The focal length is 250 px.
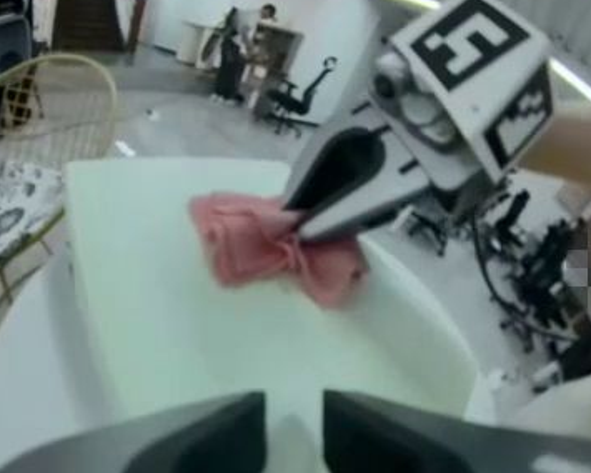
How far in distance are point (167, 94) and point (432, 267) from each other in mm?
3574

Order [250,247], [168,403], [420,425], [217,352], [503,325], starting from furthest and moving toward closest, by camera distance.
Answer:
[503,325] > [250,247] > [217,352] > [168,403] > [420,425]

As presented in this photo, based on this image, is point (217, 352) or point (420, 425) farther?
point (217, 352)

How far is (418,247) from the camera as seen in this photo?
2.24 m

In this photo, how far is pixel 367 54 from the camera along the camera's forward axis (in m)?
3.70

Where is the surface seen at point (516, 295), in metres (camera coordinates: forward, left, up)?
(2.650, -2.951, -0.695)

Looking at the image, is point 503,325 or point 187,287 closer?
point 187,287

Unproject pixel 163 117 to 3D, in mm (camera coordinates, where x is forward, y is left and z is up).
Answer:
(2212, 1267, 1196)

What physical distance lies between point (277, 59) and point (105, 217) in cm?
384.1

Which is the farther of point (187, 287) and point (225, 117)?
point (225, 117)

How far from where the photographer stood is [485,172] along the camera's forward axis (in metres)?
0.12

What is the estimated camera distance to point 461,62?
101mm

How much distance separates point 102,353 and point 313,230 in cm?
14.4

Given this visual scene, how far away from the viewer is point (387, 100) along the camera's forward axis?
0.15 m

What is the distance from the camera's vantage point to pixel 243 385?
107 mm

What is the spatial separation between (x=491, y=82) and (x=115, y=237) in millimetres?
210

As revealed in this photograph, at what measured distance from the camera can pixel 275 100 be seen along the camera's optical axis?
10.170 feet

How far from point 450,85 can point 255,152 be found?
2.41 m

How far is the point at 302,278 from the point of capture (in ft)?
0.55

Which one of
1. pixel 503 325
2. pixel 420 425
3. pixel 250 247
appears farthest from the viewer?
pixel 503 325

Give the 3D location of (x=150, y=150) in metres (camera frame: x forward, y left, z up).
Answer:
(1.661, 1.045, 0.650)

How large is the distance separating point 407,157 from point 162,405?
0.625ft

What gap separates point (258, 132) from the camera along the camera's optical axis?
112.55 inches
